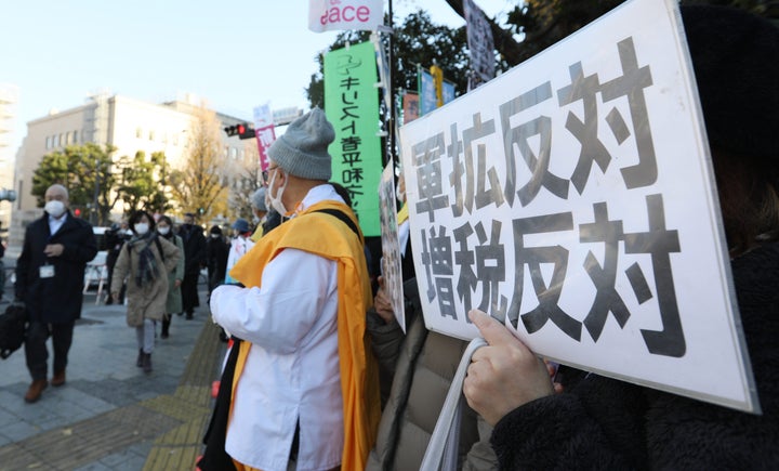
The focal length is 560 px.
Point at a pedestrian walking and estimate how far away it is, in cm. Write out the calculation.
Position in the image: (52, 286)
Edges: (35, 401), (63, 186)
Span in the image = sqrt((63 - 35)**2 + (401 - 186)**2) = 217 px
True span ~ 169.0 cm
Depth = focal length * true span / span in the image = 560 * 169.0 / 217 = 436.1 cm
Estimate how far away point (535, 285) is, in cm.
146.9
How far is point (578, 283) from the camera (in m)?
1.394
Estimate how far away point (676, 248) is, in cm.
125.8
